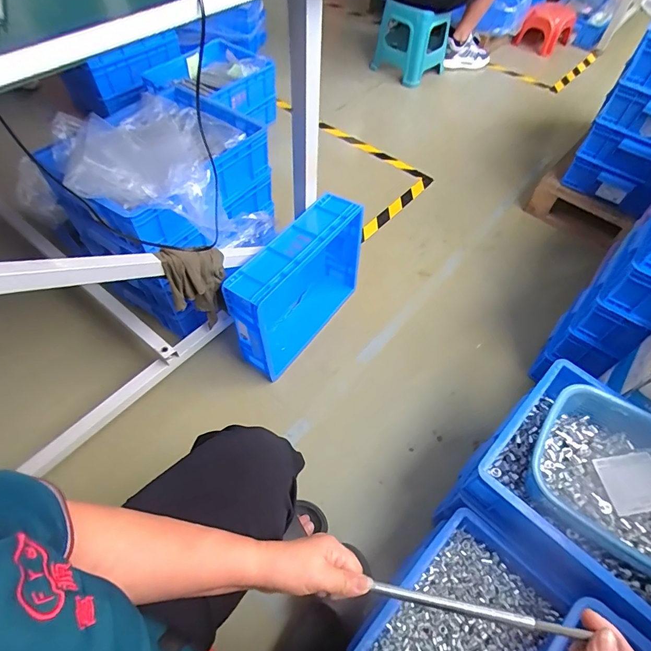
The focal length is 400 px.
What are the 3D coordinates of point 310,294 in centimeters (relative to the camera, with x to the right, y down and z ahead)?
(-4.4, -8.4, 118.8)

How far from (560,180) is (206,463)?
4.924 feet

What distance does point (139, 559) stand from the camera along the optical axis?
0.35 m

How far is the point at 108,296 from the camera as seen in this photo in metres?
1.02

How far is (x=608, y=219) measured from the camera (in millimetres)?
1393

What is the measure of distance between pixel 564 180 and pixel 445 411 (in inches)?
38.03

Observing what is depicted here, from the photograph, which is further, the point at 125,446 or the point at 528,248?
the point at 528,248

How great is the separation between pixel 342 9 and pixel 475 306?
197.3 centimetres

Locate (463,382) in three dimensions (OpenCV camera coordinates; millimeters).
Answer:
(377, 162, 1072)

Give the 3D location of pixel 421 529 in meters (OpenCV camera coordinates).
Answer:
(0.209, 0.446, 0.826)

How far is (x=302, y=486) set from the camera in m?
0.84

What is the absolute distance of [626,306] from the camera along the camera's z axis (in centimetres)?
82.4

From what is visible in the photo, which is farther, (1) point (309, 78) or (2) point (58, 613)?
(1) point (309, 78)

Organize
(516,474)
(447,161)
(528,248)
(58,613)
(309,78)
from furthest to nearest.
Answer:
(447,161), (528,248), (309,78), (516,474), (58,613)

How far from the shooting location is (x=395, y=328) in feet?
3.79

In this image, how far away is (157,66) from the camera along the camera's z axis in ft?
5.14

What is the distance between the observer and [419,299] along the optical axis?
1231 mm

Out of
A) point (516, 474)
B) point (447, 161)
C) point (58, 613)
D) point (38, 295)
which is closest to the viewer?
point (58, 613)

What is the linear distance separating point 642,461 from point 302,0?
0.93m

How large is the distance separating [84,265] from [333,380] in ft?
2.02

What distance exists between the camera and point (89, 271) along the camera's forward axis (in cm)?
63.2

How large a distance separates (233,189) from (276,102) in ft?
2.85

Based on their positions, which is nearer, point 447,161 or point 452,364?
point 452,364
